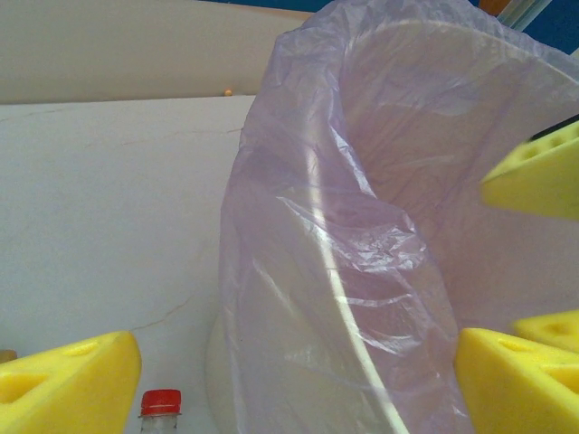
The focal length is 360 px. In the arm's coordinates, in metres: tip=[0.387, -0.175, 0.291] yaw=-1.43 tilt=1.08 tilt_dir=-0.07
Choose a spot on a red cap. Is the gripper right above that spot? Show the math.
Red cap: at (161, 402)
Where the gripper would land: (295, 348)
Error right in the picture ~ -0.022 m
Error up in the picture ~ 0.010 m (as if seen from straight overhead; perspective puts the point's pixel below the landing spot)
Picture right, in the arm's axes = (cos(yaw), sin(yaw)) = (cos(-1.43), sin(-1.43)) = (0.140, -0.990)
Picture up, in the arm's axes = (-sin(yaw), cos(yaw)) = (0.990, 0.140)
Move = error right * picture right + error up * picture up = -0.022 * (0.140, -0.990) + 0.010 * (0.990, 0.140) = (0.007, 0.023) m
New position = tip + move = (0.387, -0.175) + (0.007, 0.023) = (0.394, -0.152) m
Distance to move = sqrt(0.007**2 + 0.023**2) = 0.024 m
Lined up (within 0.02 m)? 0.024 >= 0.02, so no
